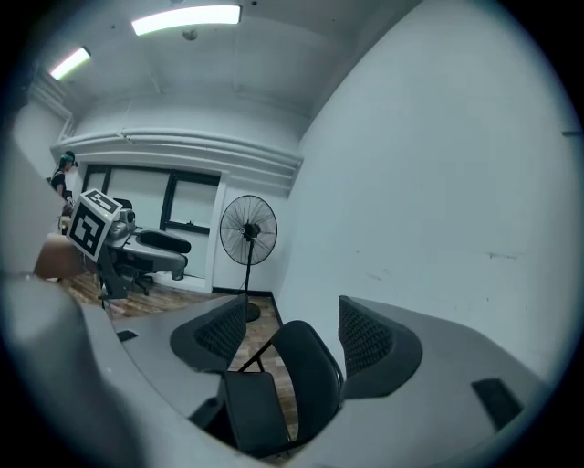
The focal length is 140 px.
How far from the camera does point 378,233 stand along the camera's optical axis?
0.50 m

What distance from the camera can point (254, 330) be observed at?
128.3 centimetres

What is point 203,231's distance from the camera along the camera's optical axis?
78.24 inches

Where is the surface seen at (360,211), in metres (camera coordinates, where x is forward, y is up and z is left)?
(0.615, 0.096, -0.331)

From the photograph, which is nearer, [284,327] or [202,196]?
[284,327]

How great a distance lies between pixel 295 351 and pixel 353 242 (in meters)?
0.53

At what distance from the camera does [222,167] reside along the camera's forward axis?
1806 mm

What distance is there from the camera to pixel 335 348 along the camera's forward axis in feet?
1.83

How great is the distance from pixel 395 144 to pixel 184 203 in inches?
104.34

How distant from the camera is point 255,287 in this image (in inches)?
79.72

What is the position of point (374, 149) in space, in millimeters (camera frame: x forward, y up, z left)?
(553, 401, -404)

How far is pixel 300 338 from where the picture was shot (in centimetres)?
43.4

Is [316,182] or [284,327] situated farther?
[316,182]

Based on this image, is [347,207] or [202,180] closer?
[347,207]

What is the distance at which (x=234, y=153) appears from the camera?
163.3 centimetres

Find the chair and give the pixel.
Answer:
(305, 366)

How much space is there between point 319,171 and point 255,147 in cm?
87.4

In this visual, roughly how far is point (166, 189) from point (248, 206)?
5.466 feet
